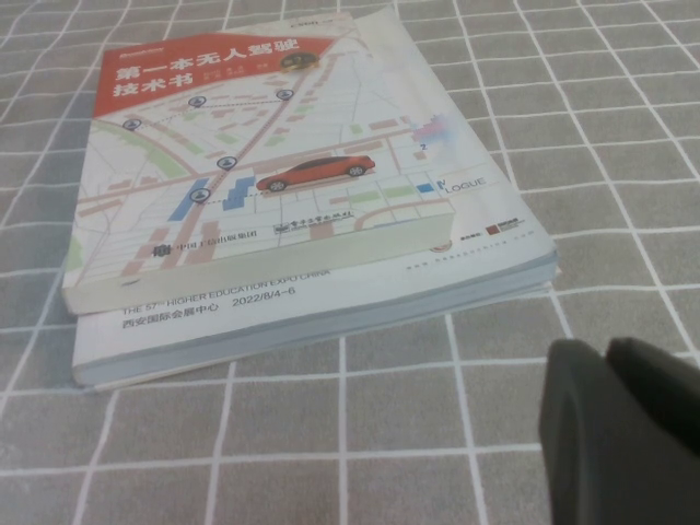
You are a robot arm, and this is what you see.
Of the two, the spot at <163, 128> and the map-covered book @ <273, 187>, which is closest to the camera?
the map-covered book @ <273, 187>
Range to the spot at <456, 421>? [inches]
roughly 10.1 in
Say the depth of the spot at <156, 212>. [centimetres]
roughly 31.4 cm
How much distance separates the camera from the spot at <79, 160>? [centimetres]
roughly 41.9 cm
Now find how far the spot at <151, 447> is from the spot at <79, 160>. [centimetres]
roughly 23.0 cm
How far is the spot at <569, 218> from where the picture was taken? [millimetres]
roughly 340 mm
